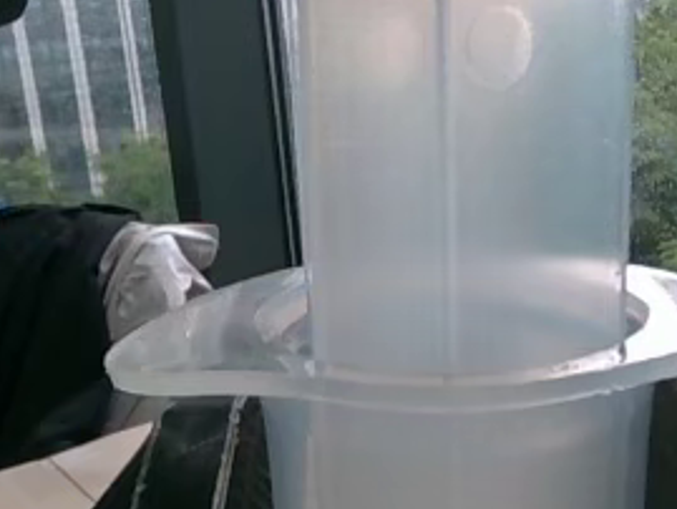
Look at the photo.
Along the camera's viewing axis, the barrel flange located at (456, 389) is 74 millimetres out.
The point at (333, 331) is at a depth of 81 millimetres.
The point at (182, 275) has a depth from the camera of 1090 millimetres.
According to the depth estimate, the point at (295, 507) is 85 millimetres from the camera.
